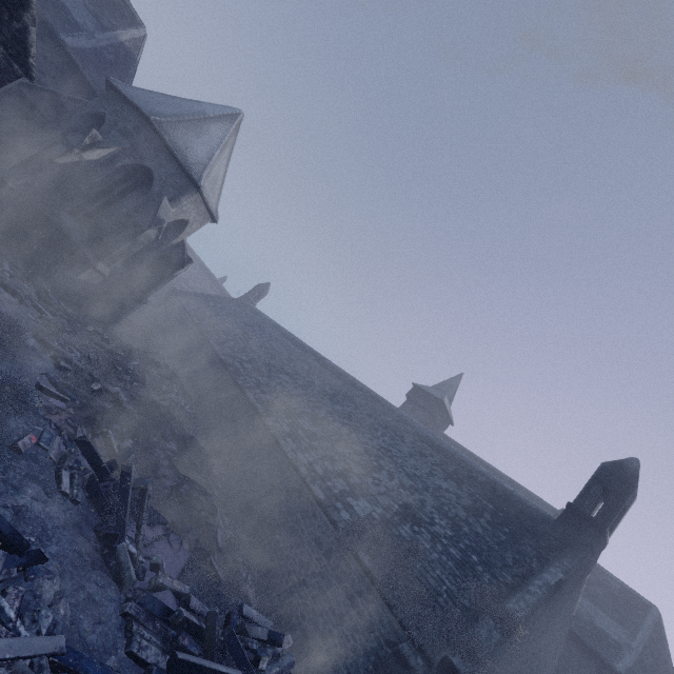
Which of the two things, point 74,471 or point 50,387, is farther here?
point 50,387

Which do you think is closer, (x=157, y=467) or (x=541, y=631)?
(x=157, y=467)

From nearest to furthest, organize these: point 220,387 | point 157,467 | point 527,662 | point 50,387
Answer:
point 50,387 → point 157,467 → point 527,662 → point 220,387

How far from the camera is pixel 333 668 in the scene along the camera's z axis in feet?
28.0

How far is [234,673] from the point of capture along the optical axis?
591 centimetres

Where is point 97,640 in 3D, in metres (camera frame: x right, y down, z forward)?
(-3.49, 4.42, 4.90)

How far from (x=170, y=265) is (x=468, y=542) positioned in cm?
1738

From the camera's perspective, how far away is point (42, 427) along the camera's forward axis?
7.41 metres

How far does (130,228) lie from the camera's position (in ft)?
45.4

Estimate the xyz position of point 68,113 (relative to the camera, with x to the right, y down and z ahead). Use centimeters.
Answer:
(-1059, -884, 1331)

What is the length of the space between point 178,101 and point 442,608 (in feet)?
70.0

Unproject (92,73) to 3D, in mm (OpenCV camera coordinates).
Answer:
(-11455, -12342, 15766)

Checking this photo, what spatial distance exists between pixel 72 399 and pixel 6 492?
409 cm

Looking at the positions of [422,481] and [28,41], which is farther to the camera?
[422,481]

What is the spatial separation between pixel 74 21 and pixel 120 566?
2139 centimetres

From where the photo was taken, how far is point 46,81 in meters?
14.9

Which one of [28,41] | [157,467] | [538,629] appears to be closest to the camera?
[28,41]

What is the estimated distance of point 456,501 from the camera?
13.5 metres

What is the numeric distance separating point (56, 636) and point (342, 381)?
2085 cm

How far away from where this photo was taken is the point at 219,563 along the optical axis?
337 inches

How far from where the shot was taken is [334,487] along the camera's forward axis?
41.9ft

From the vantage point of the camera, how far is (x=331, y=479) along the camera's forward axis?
13.1 meters

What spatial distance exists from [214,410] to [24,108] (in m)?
15.1
